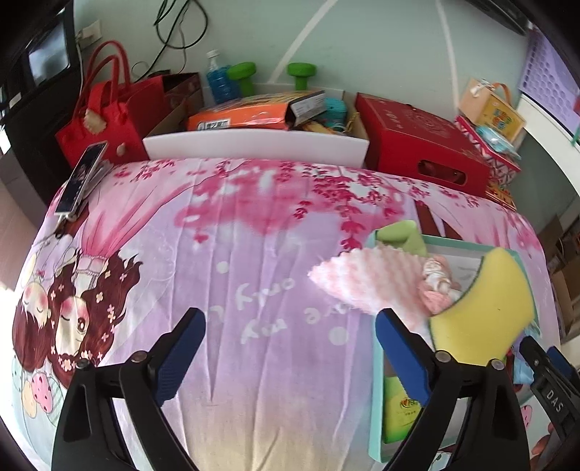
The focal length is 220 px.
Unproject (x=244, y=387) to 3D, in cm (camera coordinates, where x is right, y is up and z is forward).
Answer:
(-3.9, -11.9, 16.3)

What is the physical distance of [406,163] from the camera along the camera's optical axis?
37.9 cm

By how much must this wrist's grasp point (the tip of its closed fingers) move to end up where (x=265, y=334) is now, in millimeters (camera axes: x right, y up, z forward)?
(-21, -42, 61)

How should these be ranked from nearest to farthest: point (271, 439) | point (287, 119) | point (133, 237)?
point (271, 439), point (133, 237), point (287, 119)

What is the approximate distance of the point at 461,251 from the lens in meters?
0.236

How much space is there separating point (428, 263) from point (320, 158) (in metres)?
0.243

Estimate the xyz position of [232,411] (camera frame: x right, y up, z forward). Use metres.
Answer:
(-0.049, -0.139, 0.150)

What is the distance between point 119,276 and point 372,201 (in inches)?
13.56

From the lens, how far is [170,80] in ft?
1.143

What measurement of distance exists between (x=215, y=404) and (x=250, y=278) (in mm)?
129

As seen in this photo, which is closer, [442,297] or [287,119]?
[442,297]

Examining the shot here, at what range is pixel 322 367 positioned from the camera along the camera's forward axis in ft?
0.580

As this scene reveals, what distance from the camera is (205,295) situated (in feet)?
0.683

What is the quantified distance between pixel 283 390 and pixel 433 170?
18.92 inches

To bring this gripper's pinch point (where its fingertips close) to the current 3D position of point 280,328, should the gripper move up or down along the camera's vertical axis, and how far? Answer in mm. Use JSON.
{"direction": "down", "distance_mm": 38}

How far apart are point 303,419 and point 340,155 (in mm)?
364

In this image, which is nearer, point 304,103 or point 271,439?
point 271,439

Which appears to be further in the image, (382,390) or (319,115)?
(319,115)

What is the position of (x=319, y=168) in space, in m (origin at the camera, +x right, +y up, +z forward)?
(0.047, 0.127, 0.330)

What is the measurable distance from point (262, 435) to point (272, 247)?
19.1 centimetres

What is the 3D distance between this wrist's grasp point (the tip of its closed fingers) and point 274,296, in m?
0.084

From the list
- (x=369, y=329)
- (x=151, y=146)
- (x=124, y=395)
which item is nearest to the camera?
(x=124, y=395)

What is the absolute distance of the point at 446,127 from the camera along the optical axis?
16.97 inches

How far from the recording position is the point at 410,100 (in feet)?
1.558

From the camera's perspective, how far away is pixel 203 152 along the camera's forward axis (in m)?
0.343

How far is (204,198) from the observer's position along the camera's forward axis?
27.8cm

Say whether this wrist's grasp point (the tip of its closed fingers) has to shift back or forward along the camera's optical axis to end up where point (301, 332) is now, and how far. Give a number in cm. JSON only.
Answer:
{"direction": "forward", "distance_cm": 6.4}
